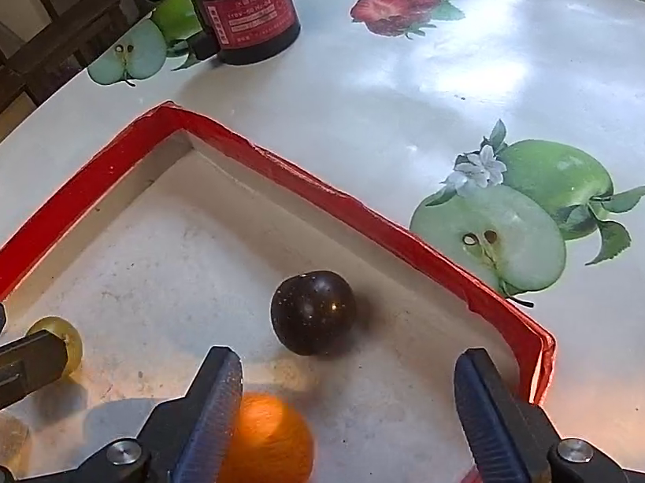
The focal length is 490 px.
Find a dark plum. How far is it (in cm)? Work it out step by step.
Location: (315, 313)
Endpoints: (271, 322), (356, 305)
Apparent size = sqrt((356 - 271)**2 + (322 - 305)**2) = 87 px
Physical size ~ 2.8 cm
Distance from the camera = focal length * physical size / apparent size = 490 * 2.8 / 87 = 15.8 cm
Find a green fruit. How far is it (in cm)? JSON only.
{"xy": [74, 350], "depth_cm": 16.8}
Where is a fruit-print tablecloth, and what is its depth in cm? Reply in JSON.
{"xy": [568, 61], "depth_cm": 22.4}
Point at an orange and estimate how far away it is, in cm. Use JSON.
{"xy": [267, 453], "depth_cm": 11.6}
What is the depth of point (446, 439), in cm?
13.5
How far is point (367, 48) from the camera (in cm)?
26.2
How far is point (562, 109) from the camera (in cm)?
20.5
